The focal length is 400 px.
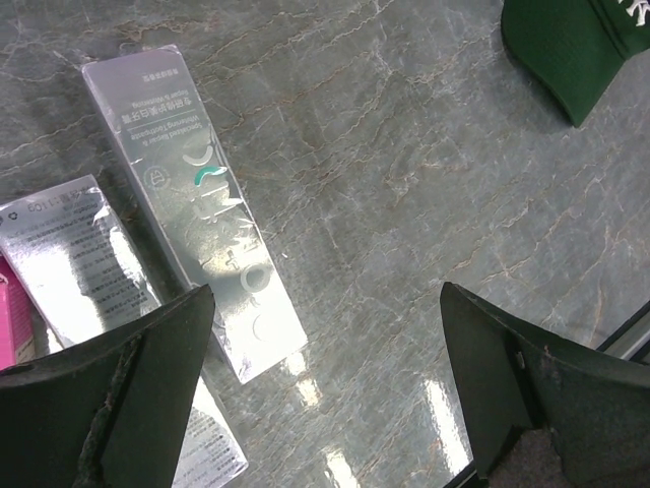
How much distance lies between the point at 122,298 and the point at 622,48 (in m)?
0.444

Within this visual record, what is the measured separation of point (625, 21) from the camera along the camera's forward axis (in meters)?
0.331

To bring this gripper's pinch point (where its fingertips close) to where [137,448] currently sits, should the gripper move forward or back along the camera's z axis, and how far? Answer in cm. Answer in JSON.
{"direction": "back", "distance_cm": 5.7}

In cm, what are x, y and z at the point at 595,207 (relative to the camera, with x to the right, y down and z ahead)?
(28.1, -4.0, 41.7)

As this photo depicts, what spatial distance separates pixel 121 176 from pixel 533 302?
35.6 cm

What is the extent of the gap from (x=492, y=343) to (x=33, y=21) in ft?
0.811

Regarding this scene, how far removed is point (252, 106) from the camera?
0.244m

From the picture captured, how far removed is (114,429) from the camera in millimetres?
82

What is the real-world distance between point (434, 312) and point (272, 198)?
0.522 ft

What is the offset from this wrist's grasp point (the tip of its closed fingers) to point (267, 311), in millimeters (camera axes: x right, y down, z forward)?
(-32, 17, 63)

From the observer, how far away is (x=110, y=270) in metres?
0.178

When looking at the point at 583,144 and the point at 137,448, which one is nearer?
the point at 137,448

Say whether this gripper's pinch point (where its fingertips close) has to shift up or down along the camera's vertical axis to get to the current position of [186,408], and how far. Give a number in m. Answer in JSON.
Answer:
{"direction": "down", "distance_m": 0.032}

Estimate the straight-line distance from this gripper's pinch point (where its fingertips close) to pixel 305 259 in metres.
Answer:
0.115

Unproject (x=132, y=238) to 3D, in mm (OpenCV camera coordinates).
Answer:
(-108, -4, 215)

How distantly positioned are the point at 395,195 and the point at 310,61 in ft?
0.361

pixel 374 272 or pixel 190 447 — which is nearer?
pixel 190 447

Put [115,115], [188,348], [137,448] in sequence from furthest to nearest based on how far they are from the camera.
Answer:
[115,115], [188,348], [137,448]

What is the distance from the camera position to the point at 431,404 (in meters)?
0.318

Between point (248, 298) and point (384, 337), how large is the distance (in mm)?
127

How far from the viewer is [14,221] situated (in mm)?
161

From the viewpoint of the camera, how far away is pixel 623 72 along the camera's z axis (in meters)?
0.435

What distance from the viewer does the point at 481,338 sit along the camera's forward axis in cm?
10.8

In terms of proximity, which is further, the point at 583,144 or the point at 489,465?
the point at 583,144

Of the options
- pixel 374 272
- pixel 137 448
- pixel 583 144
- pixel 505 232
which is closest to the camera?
pixel 137 448

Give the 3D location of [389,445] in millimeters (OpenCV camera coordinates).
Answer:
(45, 152, 300)

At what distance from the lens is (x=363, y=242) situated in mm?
284
